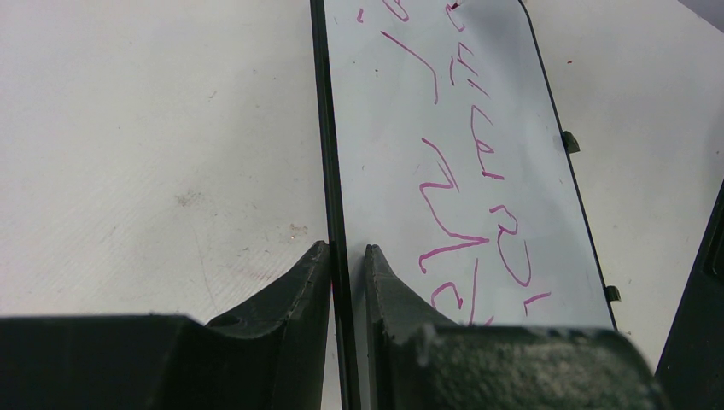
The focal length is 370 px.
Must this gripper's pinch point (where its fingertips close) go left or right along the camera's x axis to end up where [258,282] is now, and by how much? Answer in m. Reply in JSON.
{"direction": "left", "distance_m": 0.080}

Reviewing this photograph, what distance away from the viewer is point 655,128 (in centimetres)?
43.4

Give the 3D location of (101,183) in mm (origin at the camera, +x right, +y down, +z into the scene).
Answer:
(-217, -22, 307)

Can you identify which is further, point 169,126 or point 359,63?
point 169,126

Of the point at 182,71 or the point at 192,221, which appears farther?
the point at 182,71

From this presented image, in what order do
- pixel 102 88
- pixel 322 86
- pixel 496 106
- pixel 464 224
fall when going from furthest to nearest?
pixel 102 88 → pixel 496 106 → pixel 464 224 → pixel 322 86

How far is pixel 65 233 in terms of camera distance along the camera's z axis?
0.291 meters

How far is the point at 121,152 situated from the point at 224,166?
8.7cm

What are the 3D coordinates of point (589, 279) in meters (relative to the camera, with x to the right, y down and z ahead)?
(0.192, 0.058, 0.306)

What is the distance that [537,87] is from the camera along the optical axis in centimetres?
35.7

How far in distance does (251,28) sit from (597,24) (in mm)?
427

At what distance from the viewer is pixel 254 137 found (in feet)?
1.124

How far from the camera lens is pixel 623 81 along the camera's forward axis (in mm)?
447

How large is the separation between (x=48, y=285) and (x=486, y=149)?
33.9cm

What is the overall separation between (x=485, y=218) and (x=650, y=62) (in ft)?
1.407

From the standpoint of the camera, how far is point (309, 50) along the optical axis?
380mm

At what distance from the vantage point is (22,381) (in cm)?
3.1

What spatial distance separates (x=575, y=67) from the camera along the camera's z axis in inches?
17.25

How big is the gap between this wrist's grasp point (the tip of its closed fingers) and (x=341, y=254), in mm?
9

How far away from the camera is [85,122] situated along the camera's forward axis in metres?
0.319

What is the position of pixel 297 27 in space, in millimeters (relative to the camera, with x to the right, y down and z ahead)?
(-66, -191, 385)

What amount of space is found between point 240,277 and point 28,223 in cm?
17.0

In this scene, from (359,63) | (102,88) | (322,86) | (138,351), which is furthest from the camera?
(102,88)

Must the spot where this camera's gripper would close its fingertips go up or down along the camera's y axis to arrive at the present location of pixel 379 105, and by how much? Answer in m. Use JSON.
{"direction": "up", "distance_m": 0.068}

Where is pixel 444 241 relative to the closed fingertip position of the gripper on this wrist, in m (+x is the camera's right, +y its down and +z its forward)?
(0.048, -0.001, 0.037)

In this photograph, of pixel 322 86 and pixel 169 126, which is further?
pixel 169 126

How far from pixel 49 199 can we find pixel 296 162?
202mm
